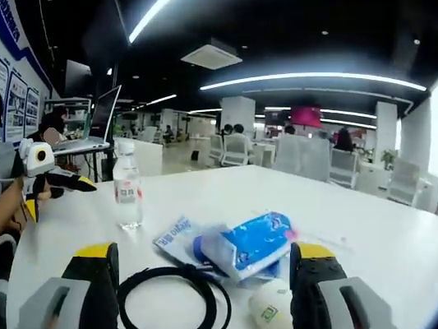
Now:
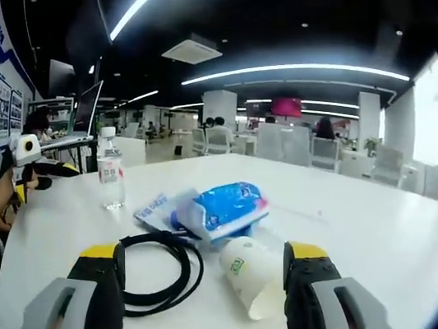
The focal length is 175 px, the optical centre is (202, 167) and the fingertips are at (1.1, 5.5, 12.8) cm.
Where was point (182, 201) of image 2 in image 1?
[209, 232]
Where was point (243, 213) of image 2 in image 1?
[274, 248]
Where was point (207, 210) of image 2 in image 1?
[238, 248]
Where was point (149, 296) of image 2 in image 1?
out of view
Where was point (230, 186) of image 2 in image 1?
[261, 218]
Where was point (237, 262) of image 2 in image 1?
[269, 310]
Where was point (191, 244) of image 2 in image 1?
[216, 280]
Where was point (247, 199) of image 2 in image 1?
[278, 231]
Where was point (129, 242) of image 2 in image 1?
[148, 274]
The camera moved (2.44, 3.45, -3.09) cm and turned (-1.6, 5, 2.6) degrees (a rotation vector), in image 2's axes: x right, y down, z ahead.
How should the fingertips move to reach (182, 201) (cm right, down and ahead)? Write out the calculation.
In image 1: (209, 232)
Lens distortion: too large to triangulate
Depth ≈ 27.3 cm
Right of the camera = (x - centre x) × depth / focal length = (182 - 202) × 27.3 / 175 = -3.1 cm
Down from the camera = (y - centre y) × depth / focal length = (201 - 167) × 27.3 / 175 = 5.3 cm
From the fingertips = (right, down, depth) - fingertips = (-3.1, 5.3, 27.3) - (1.1, 5.5, 12.8) = (-4.2, -0.2, 14.5) cm
Between the fingers? no
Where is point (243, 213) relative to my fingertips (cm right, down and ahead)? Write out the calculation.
In image 1: (274, 248)
Lens distortion: too large to triangulate
Depth ≈ 25.6 cm
Right of the camera ≈ 6.3 cm
Down from the camera ≈ 7.1 cm
From the fingertips = (right, down, depth) - fingertips = (6.3, 7.1, 25.6) - (1.1, 5.5, 12.8) = (5.2, 1.6, 12.8) cm
Between the fingers? no
